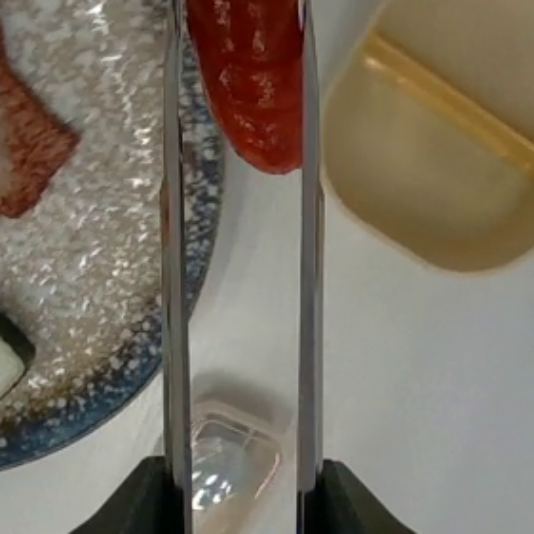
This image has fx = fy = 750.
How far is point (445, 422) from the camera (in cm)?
35.5
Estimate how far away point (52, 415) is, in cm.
32.8
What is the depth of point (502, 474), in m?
0.367
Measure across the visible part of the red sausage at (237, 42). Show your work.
Physical size ≈ 2.7 cm
Opposite edges: (195, 44), (301, 40)
Size in the image = √((301 - 195)² + (44 - 40)²) = 106 px
